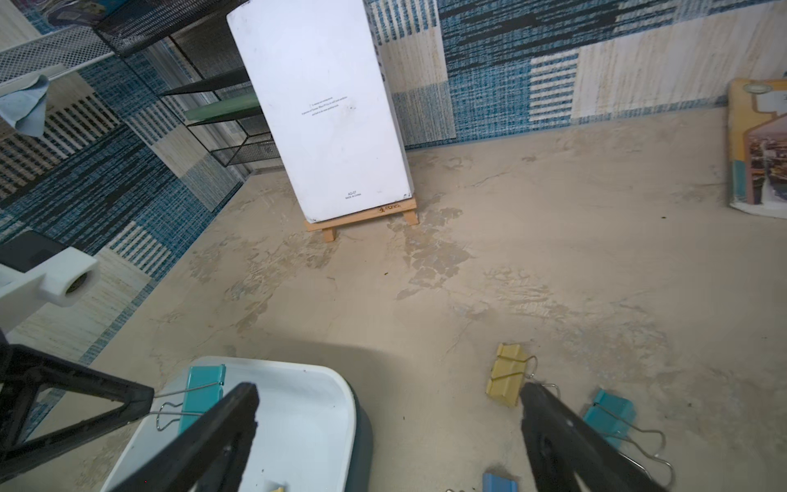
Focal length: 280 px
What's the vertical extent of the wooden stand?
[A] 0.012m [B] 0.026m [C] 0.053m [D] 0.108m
[C] 0.053m

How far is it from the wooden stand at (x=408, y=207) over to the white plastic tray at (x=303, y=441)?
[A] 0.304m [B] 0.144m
[A] 0.304m

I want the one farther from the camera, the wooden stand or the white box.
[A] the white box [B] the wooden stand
[B] the wooden stand

